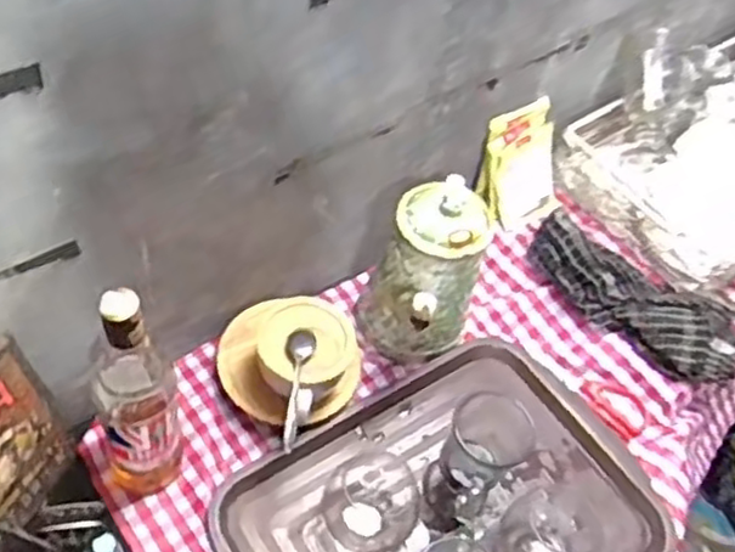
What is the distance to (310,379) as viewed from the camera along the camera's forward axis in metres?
0.79

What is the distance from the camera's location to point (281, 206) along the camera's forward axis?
811 mm

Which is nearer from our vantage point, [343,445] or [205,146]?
[205,146]

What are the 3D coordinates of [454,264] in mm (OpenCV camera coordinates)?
(84, -10, 828)

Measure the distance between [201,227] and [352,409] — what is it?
0.28m

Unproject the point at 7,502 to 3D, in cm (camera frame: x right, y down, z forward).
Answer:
(-34.7, 21.9, 72.8)

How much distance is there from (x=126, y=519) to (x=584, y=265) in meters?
0.59

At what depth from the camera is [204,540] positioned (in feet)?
2.55

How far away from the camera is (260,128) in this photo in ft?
2.30

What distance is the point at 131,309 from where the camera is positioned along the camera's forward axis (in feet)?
1.93

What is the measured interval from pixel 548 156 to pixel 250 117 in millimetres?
503

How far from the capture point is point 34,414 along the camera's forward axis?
0.72 m

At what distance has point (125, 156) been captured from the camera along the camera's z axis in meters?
0.63

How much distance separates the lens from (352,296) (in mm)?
995

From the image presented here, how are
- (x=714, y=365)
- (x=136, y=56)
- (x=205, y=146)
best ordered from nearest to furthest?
(x=136, y=56) < (x=205, y=146) < (x=714, y=365)

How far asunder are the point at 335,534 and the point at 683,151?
2.097 ft

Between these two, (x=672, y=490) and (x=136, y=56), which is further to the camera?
(x=672, y=490)

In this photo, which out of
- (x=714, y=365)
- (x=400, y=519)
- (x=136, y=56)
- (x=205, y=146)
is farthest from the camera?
(x=714, y=365)

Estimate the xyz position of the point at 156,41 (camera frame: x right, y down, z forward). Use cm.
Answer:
(-15.2, -16.5, 55.8)

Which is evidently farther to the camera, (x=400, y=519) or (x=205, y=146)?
(x=400, y=519)

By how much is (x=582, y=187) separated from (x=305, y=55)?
1.687ft

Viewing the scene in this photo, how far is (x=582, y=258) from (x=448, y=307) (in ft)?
0.66

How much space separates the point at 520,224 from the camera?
3.422 ft
